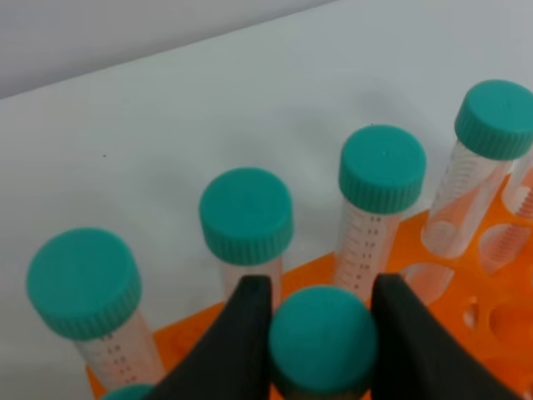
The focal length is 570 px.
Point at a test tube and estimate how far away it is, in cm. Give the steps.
Location: (323, 341)
Endpoints: (269, 342), (377, 342)
Size in pixels = 377 − 269 = 108 px
True size ≈ 2.0 cm
Distance = focal length × true size ÷ size in pixels = 570 × 2.0 ÷ 108 = 10.6 cm
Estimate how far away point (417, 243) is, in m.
0.181
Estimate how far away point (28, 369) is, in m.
0.219
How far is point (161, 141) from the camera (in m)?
0.309
